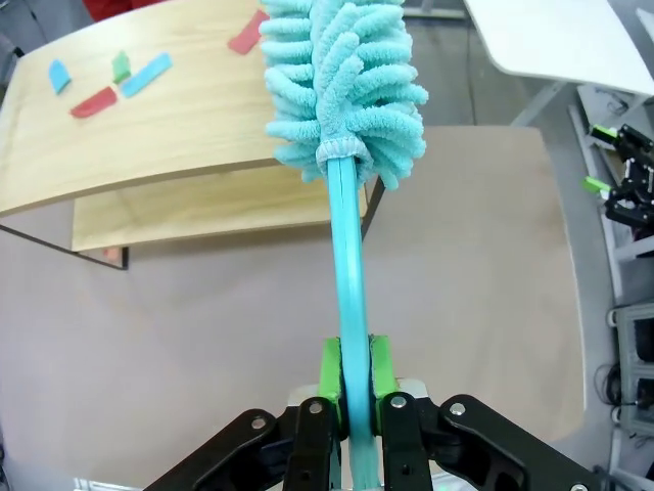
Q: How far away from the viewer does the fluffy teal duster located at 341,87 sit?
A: 11.5 centimetres
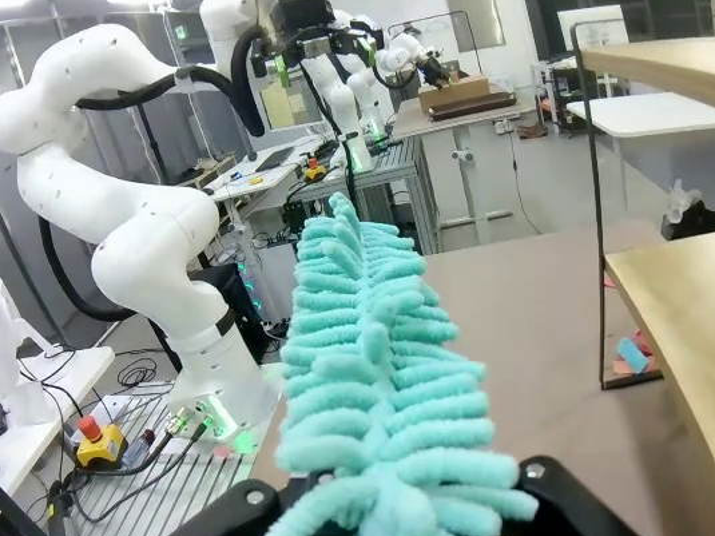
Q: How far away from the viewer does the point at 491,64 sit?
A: 499.8 centimetres
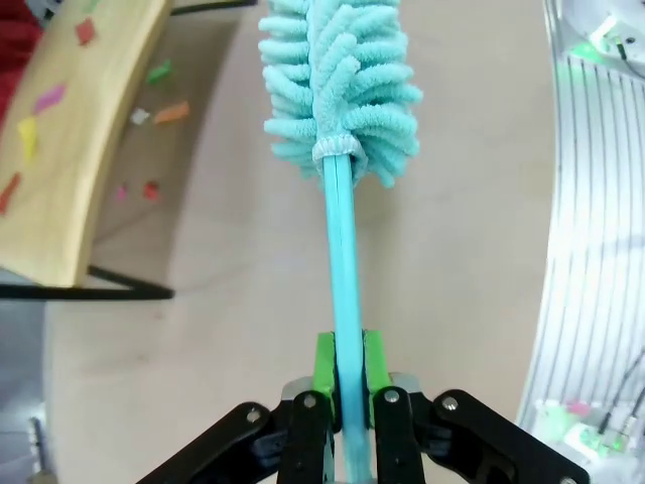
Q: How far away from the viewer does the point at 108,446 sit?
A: 37.7 centimetres
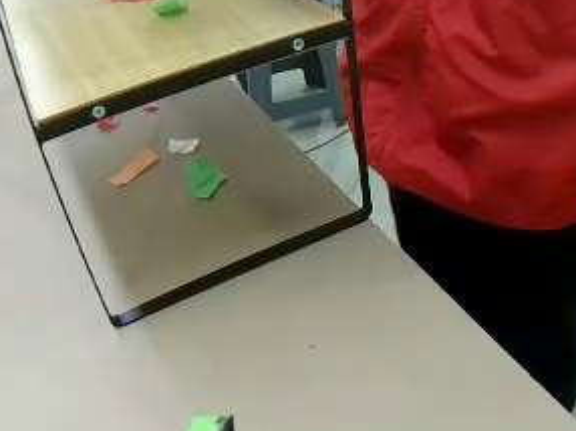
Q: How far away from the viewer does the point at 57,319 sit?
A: 51.0 centimetres
